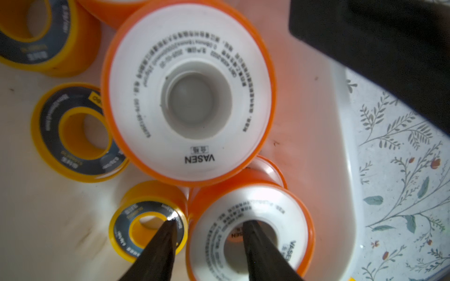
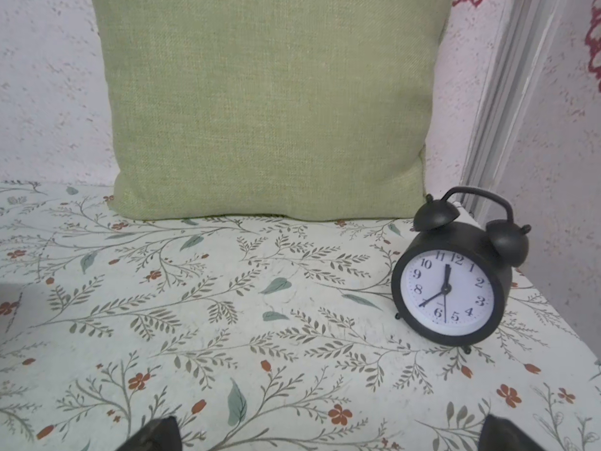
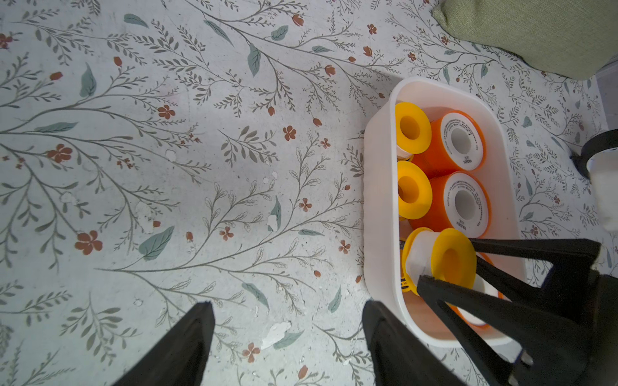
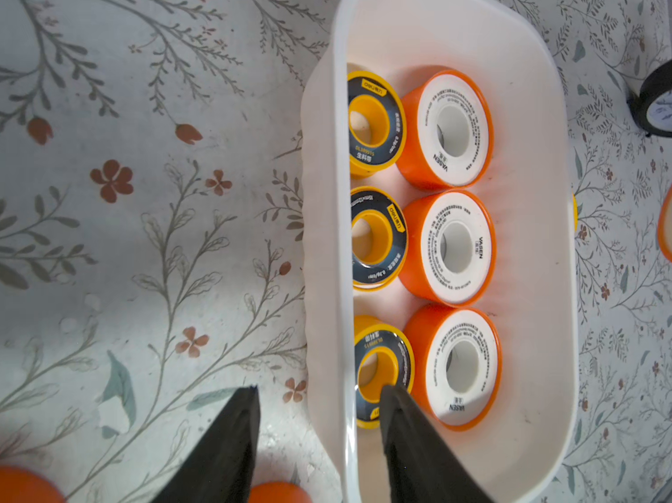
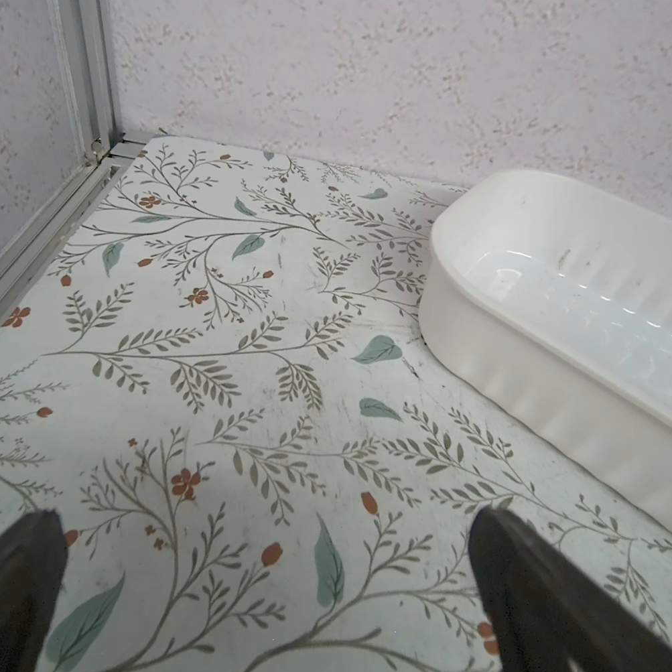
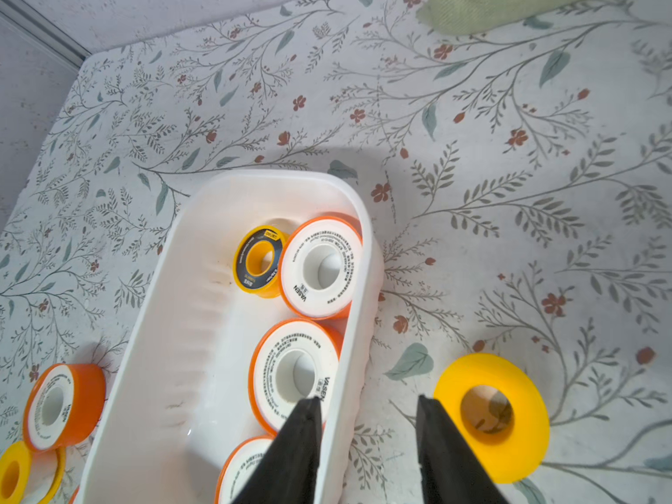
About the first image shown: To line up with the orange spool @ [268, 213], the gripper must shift right.
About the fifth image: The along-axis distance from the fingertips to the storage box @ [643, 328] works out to 7.6 inches.
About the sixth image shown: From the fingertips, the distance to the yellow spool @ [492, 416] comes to 4.8 inches.
